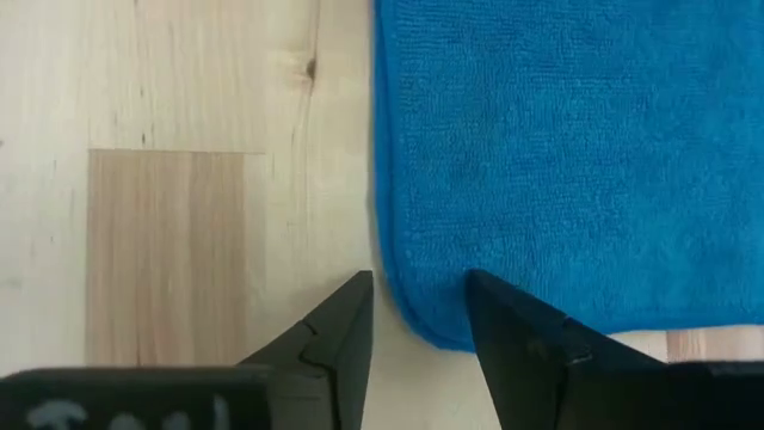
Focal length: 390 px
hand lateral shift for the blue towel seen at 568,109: Right 5.0 cm
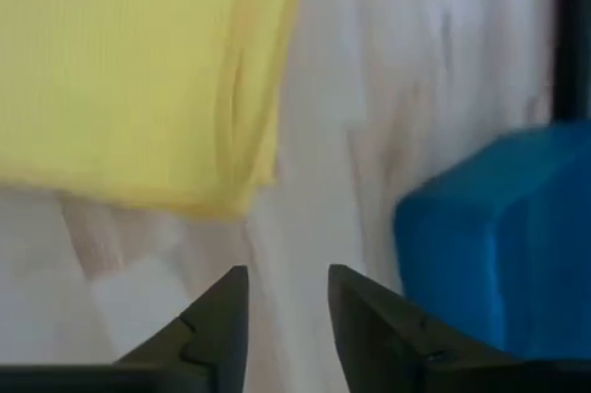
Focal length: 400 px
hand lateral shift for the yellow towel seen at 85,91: Left 7.2 cm
